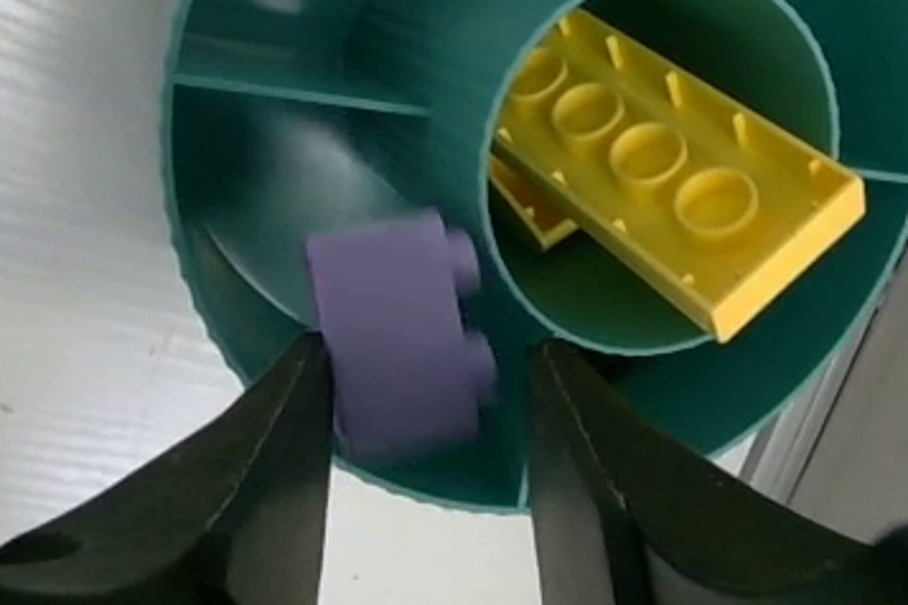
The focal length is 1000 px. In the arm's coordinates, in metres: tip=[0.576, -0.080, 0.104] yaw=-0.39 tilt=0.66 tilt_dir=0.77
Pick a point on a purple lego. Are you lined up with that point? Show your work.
Purple lego: at (413, 372)
Going straight down, the gripper lands at: (427, 350)
Error right in the image ≈ -0.004 m
Error up in the image ≈ 0.000 m
Image right, in the arm's axes = (cos(yaw), sin(yaw)) = (cos(-0.39), sin(-0.39)) = (0.925, -0.380)
Image up, in the arm's axes = (-sin(yaw), cos(yaw)) = (0.380, 0.925)
Move = error right * image right + error up * image up = -0.004 * (0.925, -0.380) + 0.000 * (0.380, 0.925) = (-0.004, 0.002) m
Target = tip + move = (0.576, -0.080) + (-0.004, 0.002) = (0.572, -0.078) m
Length of the move = sqrt((-0.004)^2 + 0.002^2) = 0.004 m
Lined up (within 0.02 m)? 0.004 < 0.02, so yes
